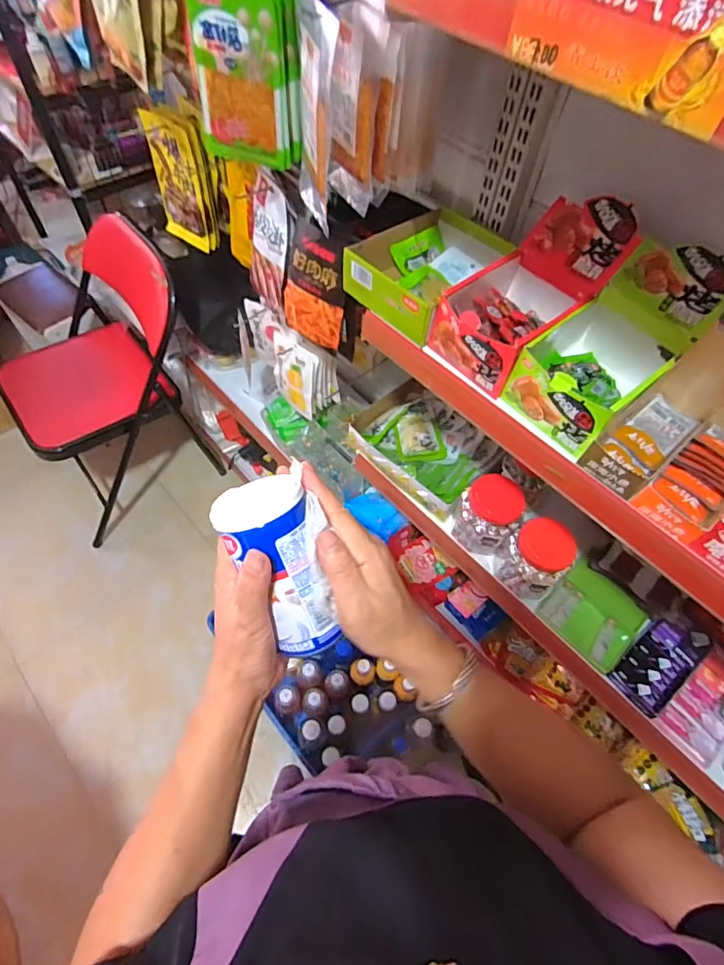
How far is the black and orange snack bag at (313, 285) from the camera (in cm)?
81.6
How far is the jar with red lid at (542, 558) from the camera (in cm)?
78.7
